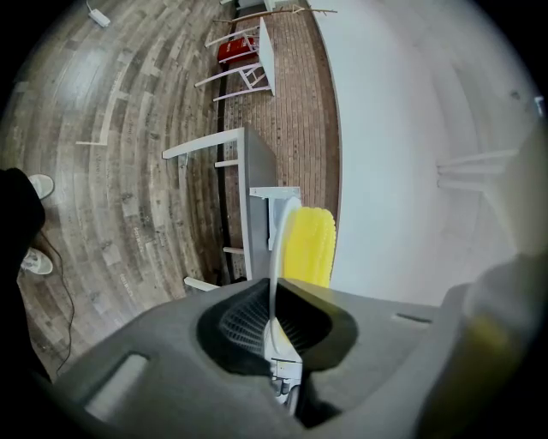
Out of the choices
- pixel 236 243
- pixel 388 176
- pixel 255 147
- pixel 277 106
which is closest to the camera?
pixel 255 147

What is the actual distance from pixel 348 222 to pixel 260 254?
0.954 metres

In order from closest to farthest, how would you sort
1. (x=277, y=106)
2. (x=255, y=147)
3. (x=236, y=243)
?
(x=255, y=147) → (x=277, y=106) → (x=236, y=243)

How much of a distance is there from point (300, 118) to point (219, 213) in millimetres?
1479

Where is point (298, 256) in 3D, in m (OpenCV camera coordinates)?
(0.023, 0.037, 0.120)

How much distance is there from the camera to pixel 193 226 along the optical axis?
3.849ft

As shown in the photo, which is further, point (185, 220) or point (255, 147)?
point (185, 220)

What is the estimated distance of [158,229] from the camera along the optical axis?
0.799 m

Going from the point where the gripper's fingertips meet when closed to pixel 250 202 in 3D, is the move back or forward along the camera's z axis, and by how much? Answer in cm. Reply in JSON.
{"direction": "forward", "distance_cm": 57.4}

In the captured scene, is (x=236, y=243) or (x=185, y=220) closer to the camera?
(x=185, y=220)

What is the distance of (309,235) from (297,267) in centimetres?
3.3

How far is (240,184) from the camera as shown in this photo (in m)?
0.668

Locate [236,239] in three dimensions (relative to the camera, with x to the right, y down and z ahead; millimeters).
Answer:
(-500, 291, 1684)

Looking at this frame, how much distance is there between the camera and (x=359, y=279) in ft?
4.405

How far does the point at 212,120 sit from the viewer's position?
4.079 ft

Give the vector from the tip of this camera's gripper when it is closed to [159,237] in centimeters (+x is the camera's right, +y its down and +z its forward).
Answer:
(-89.6, 9.5, 69.6)

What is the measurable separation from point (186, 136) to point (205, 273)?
4.710 feet

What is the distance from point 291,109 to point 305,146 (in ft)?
1.536

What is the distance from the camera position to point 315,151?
1.252 m

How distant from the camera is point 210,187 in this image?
54.27 inches

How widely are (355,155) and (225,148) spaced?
146.0 centimetres

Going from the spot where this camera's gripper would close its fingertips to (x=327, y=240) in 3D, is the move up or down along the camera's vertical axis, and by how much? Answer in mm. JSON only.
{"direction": "up", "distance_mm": 31}

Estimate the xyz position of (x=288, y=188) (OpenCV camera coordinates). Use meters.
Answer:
(0.068, -0.137, 0.579)

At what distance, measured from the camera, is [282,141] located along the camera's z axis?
50.74 inches

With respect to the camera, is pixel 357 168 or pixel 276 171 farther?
pixel 276 171

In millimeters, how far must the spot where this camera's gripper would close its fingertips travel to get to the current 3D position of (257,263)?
761

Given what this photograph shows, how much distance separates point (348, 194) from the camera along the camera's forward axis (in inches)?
45.91
